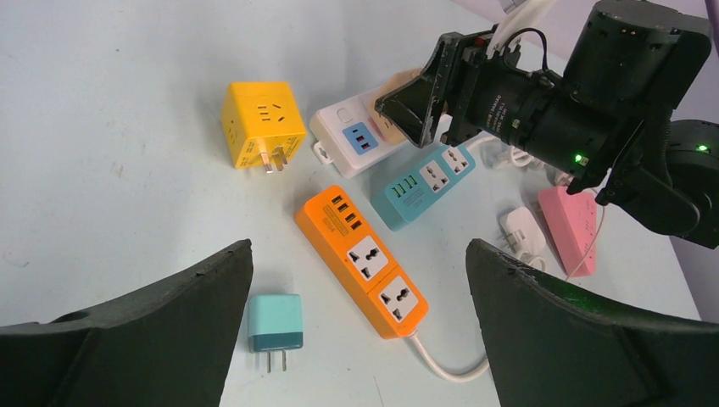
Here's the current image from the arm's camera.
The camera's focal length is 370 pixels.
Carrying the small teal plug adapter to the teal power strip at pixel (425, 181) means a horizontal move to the right in the frame.
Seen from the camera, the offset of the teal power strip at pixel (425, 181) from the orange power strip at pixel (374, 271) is 6.2cm to the right, 9.1cm up and 7.6cm forward.
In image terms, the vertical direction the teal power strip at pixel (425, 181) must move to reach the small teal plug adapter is down.
